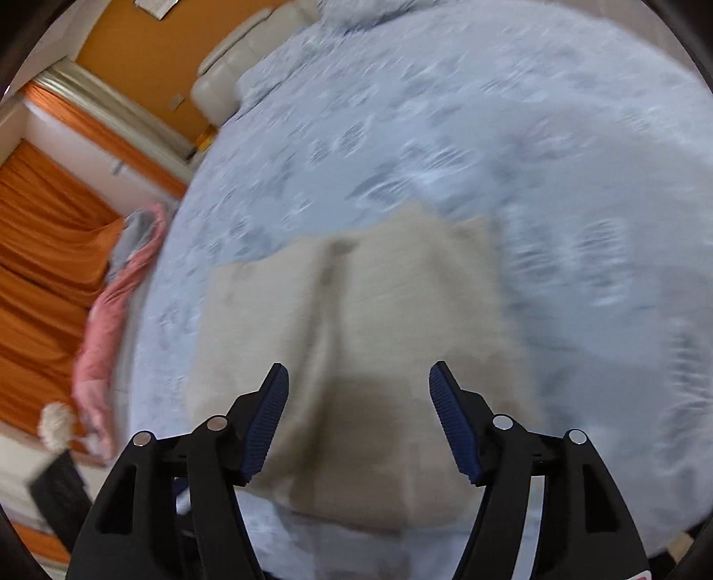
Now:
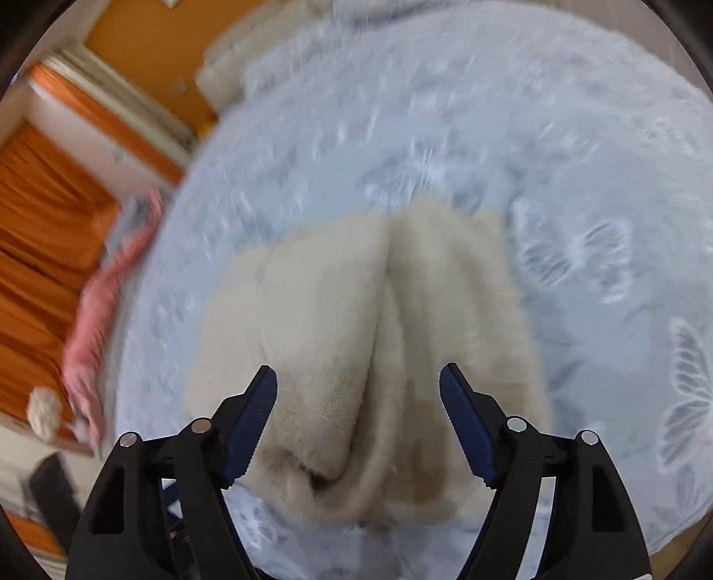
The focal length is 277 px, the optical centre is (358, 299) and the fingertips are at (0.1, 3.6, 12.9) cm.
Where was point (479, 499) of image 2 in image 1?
[475, 502]
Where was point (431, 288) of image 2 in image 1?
[420, 295]
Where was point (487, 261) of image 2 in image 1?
[476, 268]
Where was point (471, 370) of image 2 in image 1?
[462, 376]
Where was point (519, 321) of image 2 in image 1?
[510, 327]
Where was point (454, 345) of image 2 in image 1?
[445, 349]
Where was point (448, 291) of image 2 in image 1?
[438, 298]
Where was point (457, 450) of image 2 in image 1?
[448, 449]
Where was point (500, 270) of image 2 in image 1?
[489, 276]
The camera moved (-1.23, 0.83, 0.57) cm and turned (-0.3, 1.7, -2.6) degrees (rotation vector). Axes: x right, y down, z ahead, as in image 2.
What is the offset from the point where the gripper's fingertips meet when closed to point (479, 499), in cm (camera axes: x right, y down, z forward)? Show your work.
Same point in image 1: (475, 502)
Lens distortion: too large to triangulate
Estimated depth ≈ 12.8 cm
Right of the camera ≈ 7.7 cm
Down from the camera ≈ 12.7 cm
Offset = (right, down, depth) - fingertips = (7.7, 12.7, 12.8) - (0.1, 3.6, 12.9) = (7.6, 9.1, -0.1) cm
Between the fingers? no
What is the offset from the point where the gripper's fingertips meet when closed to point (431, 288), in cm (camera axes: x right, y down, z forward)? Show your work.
Same point in image 1: (420, 295)
Lens distortion: small
With the camera's turn undone = (420, 295) rotated by (0.3, -1.7, 2.6) degrees = (412, 296)
Parallax in x = 412 - 431 = -19 px
Pixels from centre = 412 - 358 = 54 px
Depth = (focal length · move right - pixels from centre · move ahead) / parallax = (277 · (-1.23) - 54 · 0.57) / (-19) = (-340.71 - 30.78) / (-19) = -371.49 / (-19) = 19.6 cm
Right of the camera ≈ 5.3 cm
Down from the camera ≈ -0.7 cm
Offset = (right, down, depth) - fingertips = (5.3, -0.7, 19.6) - (0.1, 3.6, 12.9) = (5.2, -4.3, 6.7) cm
Between the fingers? no
